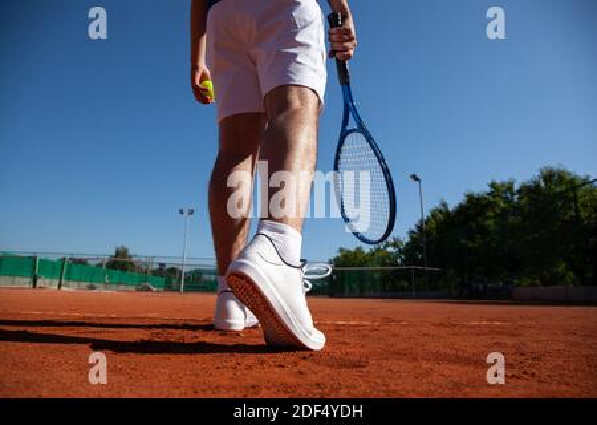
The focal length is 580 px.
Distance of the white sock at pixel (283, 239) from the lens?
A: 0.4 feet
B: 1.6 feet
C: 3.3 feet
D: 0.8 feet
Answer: C: 3.3 feet
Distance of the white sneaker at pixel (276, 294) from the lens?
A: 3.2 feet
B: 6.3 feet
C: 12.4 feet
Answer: A: 3.2 feet
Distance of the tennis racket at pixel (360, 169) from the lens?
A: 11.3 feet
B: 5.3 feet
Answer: B: 5.3 feet
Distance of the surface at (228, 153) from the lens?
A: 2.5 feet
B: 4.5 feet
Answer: B: 4.5 feet
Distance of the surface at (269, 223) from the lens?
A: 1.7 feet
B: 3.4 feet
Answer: B: 3.4 feet
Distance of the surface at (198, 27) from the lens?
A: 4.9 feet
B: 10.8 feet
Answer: A: 4.9 feet
